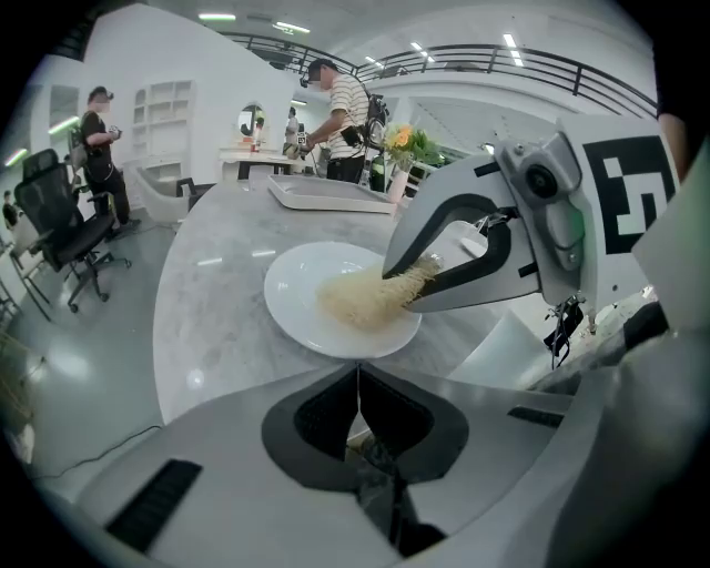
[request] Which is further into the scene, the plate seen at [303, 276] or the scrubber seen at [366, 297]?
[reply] the plate
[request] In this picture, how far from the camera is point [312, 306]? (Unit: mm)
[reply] approximately 134 millimeters
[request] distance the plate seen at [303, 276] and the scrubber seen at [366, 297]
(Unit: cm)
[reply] approximately 7.2 centimeters
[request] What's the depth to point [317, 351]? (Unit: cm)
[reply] approximately 10.6 centimeters
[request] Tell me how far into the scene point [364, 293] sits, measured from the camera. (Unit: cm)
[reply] approximately 12.0 centimeters
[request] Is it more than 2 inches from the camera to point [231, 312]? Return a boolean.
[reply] true
